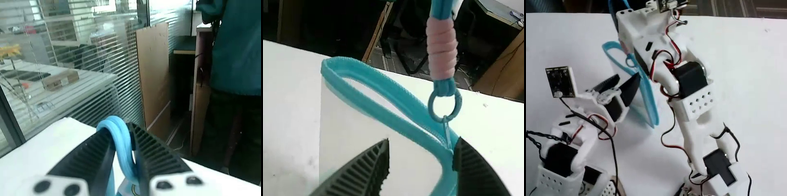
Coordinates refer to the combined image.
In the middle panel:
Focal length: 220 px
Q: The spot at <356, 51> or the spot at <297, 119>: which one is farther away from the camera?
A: The spot at <356, 51>
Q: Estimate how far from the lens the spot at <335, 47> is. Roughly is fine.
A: Approx. 45 in
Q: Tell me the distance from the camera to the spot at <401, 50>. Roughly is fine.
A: Approx. 82 in
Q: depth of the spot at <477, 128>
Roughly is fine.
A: Approx. 18 in
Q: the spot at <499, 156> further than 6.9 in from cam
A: Yes
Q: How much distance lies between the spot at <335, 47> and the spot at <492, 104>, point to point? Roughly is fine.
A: Approx. 34 in
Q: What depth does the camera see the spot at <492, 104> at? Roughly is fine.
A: Approx. 21 in
